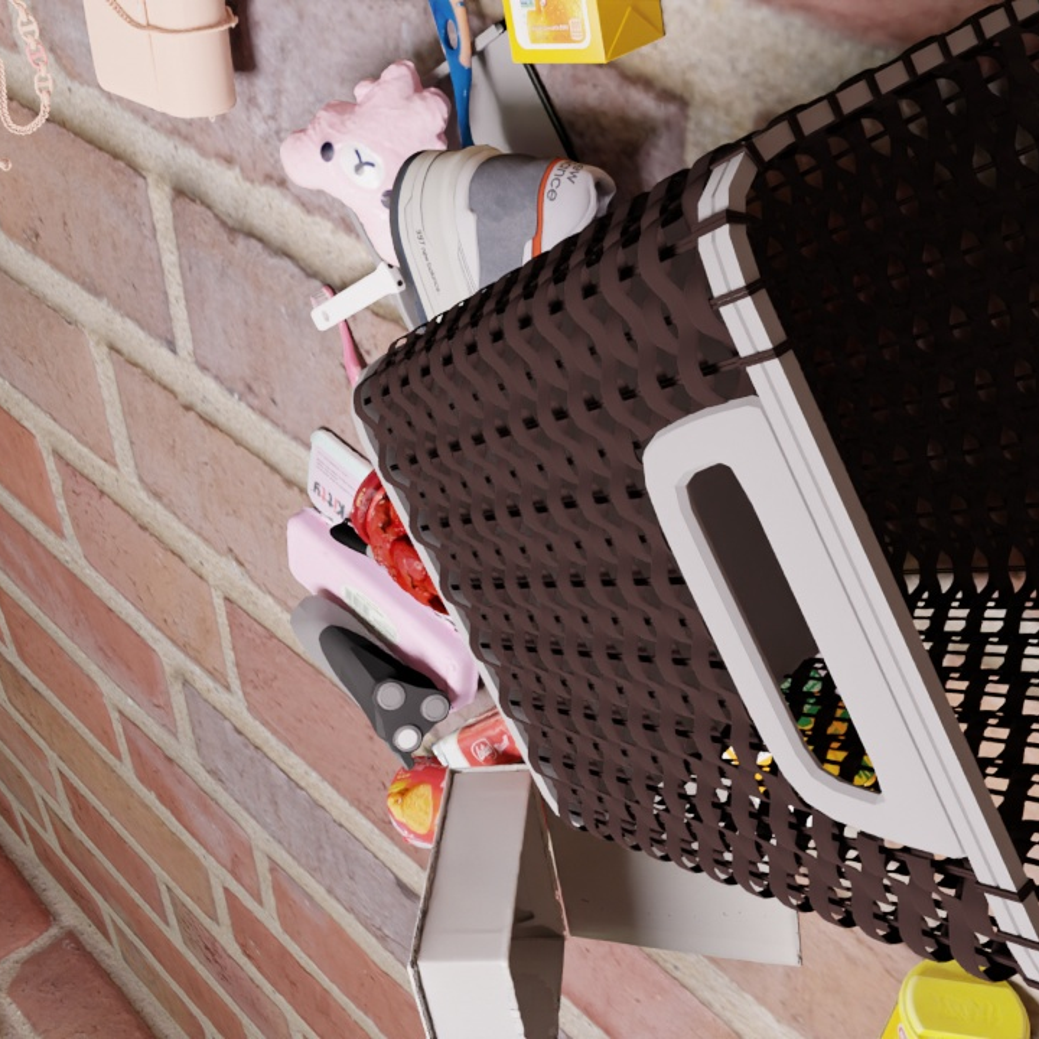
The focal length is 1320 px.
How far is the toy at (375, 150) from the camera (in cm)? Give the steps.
Opposite edges: (411, 61), (301, 187)
Real size: about 8.9 cm
Apparent size = sqrt((411 - 301)^2 + (187 - 61)^2) = 167 px
Distance from the camera = focal length * real size / apparent size = 1320 * 8.9 / 167 = 70.3 cm
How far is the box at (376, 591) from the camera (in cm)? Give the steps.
Opposite edges: (314, 431), (465, 705)
Real size: about 23.6 cm
Apparent size = sqrt((465 - 314)^2 + (705 - 431)^2) = 313 px
Distance from the camera = focal length * real size / apparent size = 1320 * 23.6 / 313 = 99.5 cm
